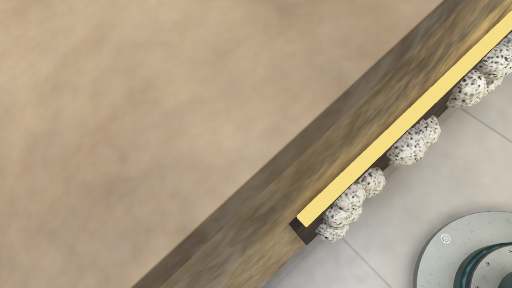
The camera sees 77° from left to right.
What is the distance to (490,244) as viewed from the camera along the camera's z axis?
2.936ft

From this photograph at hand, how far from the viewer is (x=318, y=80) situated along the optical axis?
281mm

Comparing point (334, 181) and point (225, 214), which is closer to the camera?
point (225, 214)

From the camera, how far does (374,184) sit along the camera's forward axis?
0.717 m

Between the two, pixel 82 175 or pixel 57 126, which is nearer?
pixel 82 175

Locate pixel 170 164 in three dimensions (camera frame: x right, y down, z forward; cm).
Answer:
(-7.4, 1.8, 28.1)

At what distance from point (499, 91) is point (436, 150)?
0.998 feet

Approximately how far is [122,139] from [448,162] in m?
1.052

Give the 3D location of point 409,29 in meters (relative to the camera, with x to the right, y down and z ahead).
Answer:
(0.133, -0.100, 0.281)

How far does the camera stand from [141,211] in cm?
27.0

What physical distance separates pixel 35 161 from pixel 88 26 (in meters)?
0.164

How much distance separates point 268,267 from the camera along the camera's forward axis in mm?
837

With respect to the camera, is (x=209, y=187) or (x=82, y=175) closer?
(x=209, y=187)

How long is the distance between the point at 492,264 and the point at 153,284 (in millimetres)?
870

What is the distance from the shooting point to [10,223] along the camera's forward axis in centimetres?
29.3

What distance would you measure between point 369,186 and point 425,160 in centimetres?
46.4

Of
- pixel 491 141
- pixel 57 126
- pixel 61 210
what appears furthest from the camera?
pixel 491 141

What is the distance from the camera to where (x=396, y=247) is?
3.223 feet

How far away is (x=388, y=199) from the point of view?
1.038 metres

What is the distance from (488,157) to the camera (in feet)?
3.352

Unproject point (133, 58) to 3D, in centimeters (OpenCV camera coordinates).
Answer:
(-12.8, -8.9, 33.7)

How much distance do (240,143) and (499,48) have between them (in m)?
0.773

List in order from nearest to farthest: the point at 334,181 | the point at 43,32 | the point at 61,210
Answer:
1. the point at 61,210
2. the point at 43,32
3. the point at 334,181
